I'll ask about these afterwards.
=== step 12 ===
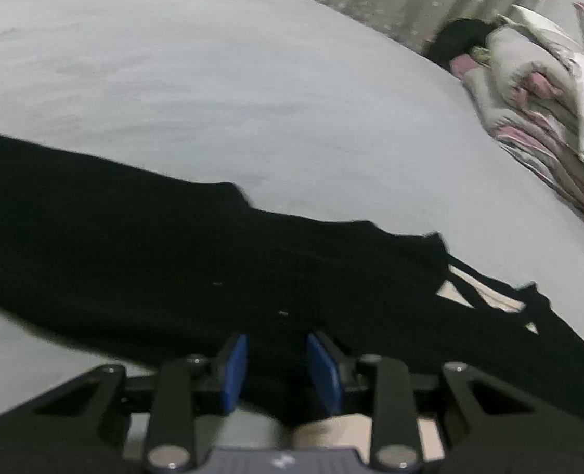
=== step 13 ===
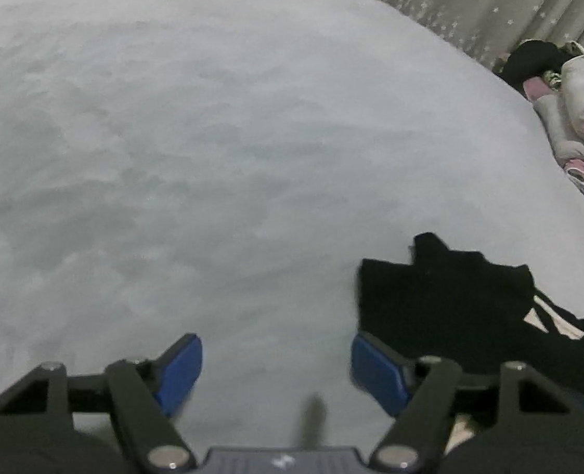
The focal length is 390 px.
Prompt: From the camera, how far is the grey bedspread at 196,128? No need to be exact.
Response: It's about 29 cm away.

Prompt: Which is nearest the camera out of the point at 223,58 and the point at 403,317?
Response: That would be the point at 403,317.

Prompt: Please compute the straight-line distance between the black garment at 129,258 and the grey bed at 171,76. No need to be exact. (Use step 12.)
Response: Roughly 24 cm in a straight line.

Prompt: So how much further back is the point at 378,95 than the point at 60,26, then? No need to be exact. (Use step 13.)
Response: 18 cm.

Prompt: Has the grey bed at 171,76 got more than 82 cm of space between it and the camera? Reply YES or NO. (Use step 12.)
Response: NO

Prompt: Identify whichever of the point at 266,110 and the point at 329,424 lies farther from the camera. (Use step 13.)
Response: The point at 266,110, I'd say.

